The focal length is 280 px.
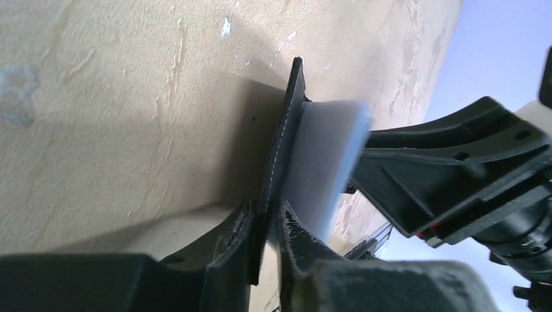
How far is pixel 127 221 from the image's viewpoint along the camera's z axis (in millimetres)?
119

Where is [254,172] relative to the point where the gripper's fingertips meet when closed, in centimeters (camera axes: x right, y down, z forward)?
(-0.9, -1.6, 3.4)

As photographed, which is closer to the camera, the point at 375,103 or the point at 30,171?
the point at 30,171

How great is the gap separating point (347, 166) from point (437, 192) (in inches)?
3.21

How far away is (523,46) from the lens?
621 millimetres

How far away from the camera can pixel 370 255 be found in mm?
571

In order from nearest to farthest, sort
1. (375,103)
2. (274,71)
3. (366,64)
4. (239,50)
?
1. (239,50)
2. (274,71)
3. (366,64)
4. (375,103)

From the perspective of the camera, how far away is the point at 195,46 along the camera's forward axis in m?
0.119

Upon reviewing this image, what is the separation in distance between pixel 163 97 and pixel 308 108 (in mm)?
82

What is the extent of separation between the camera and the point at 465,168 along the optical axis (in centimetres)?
17.0

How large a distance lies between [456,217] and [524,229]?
49 millimetres

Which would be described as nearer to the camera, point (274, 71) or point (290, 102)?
point (290, 102)

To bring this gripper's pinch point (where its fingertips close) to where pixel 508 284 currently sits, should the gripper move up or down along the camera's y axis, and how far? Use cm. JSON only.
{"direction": "down", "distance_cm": 26.0}

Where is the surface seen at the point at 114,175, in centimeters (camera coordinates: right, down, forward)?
(-6.4, 0.6, 10.8)

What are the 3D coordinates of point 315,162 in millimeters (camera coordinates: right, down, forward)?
(19, 2, 154)

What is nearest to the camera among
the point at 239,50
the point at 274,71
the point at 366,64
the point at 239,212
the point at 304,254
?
the point at 304,254

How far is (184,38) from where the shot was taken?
11.4 cm

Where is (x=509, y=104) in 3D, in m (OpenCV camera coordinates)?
(0.522, -0.123, 0.630)

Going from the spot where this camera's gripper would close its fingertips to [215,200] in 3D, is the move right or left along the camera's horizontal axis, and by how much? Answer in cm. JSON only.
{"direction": "left", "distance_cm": 2.9}

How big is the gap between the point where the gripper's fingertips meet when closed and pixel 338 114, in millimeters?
62

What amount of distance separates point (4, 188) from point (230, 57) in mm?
98

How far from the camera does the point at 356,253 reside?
0.508 meters

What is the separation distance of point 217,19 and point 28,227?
0.347 feet

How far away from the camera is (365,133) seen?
14.5 cm

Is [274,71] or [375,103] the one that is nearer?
[274,71]

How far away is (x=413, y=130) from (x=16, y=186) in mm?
217

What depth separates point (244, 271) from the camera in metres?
0.094
